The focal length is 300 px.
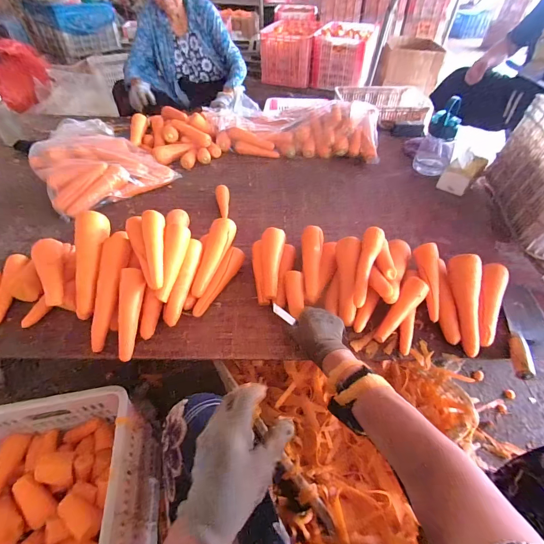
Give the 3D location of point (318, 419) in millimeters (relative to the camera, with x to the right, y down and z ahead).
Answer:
(94, 292, 586)

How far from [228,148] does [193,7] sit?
0.677 meters

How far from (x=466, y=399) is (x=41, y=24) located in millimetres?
2963

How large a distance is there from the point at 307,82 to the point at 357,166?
3.976 ft

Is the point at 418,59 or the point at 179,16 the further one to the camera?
the point at 418,59

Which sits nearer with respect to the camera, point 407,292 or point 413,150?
point 407,292

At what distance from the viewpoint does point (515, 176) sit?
0.917 meters

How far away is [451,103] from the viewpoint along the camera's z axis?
92.3 centimetres

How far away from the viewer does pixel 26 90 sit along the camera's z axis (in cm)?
192.2

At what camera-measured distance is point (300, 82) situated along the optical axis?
195.7 cm

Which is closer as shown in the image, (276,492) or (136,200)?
(276,492)

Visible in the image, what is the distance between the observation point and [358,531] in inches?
17.94

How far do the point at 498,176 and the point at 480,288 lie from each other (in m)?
0.635

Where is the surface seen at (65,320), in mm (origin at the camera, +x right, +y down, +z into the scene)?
(-425, 102, 635)

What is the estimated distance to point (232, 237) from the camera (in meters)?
0.694

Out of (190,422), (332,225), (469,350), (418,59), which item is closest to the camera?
(190,422)

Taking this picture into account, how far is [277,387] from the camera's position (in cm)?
63.7

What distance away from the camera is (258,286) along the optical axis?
661 millimetres

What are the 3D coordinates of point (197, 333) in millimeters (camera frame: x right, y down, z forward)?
(-151, 126, 616)

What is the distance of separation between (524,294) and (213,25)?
153.3 centimetres

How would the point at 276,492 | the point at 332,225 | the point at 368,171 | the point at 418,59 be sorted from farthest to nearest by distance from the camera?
the point at 418,59, the point at 368,171, the point at 332,225, the point at 276,492

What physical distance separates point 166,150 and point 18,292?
64.7 cm

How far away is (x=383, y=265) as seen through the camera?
2.049 feet
